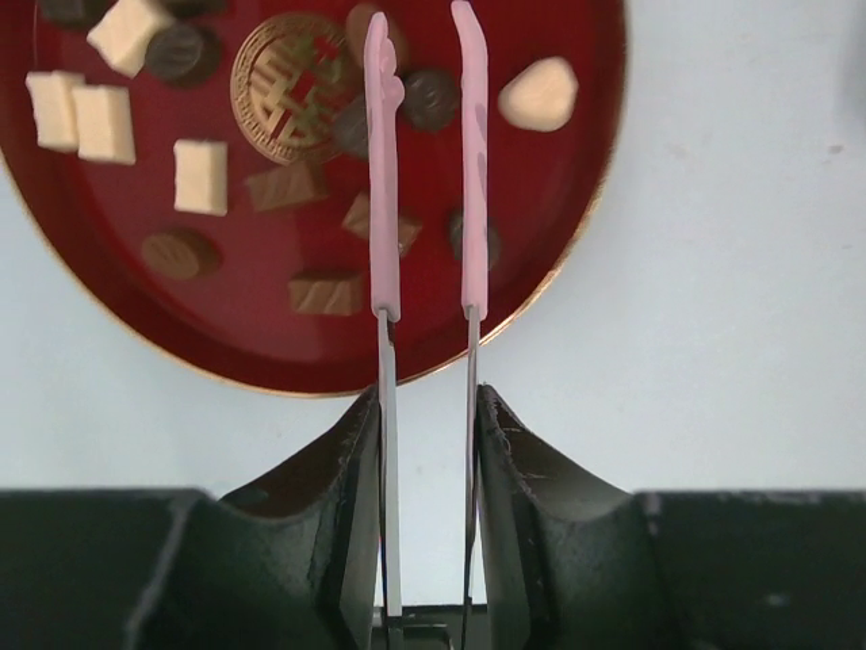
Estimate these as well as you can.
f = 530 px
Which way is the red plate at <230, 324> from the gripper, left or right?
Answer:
left
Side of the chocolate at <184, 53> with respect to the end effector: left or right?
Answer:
left
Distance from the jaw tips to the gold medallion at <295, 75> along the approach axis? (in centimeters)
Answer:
17.7 cm
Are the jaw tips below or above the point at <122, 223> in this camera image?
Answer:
below
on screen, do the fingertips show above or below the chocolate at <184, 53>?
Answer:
below
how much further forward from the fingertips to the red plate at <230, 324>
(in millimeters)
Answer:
110 mm
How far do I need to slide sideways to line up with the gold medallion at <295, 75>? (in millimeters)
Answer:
left 67 mm
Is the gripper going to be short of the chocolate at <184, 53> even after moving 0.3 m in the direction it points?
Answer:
no
